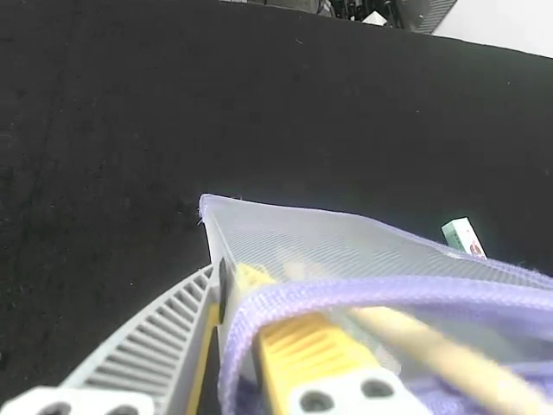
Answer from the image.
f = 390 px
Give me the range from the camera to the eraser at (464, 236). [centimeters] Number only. 31
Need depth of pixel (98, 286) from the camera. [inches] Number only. 10
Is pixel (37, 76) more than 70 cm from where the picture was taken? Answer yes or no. no
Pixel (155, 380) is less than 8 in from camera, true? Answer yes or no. yes
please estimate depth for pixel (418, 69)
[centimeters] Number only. 37
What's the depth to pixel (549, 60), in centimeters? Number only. 40
